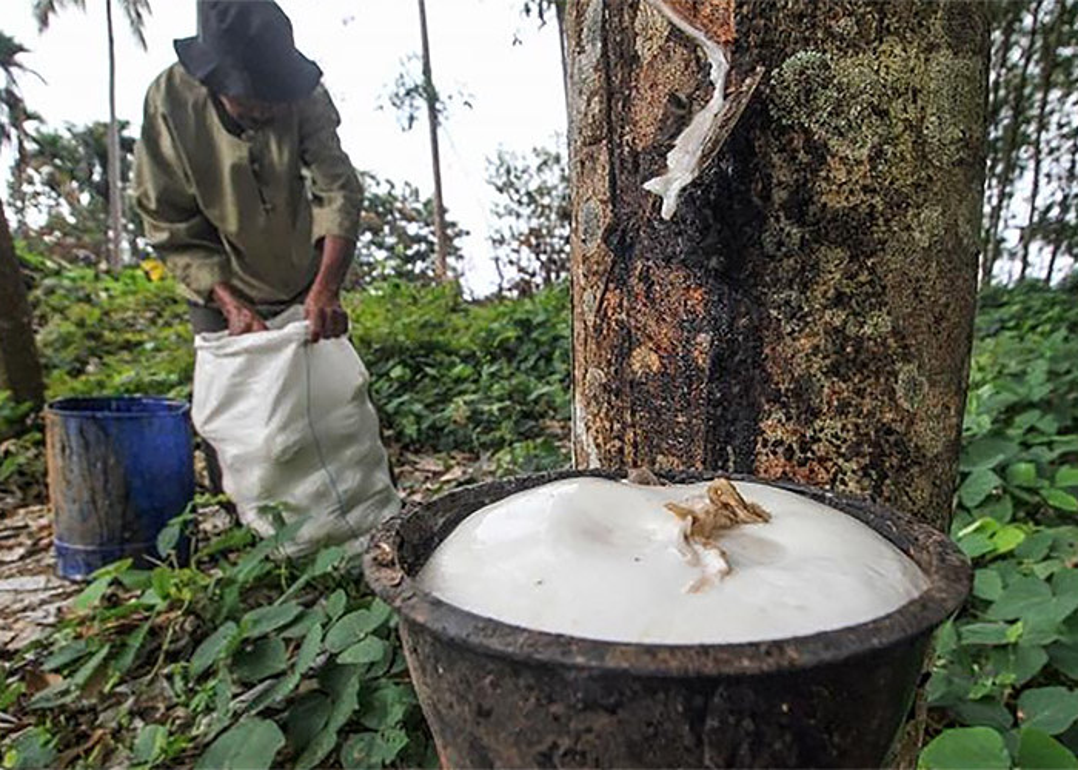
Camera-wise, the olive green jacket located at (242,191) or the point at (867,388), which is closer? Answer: The point at (867,388), it seems.
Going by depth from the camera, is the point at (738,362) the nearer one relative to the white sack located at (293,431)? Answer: yes
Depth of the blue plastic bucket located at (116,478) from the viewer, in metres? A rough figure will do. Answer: Depth: 2.44 m.
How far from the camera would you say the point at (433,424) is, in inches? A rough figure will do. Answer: Approximately 135 in.
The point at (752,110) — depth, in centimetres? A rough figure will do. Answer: 135 cm.
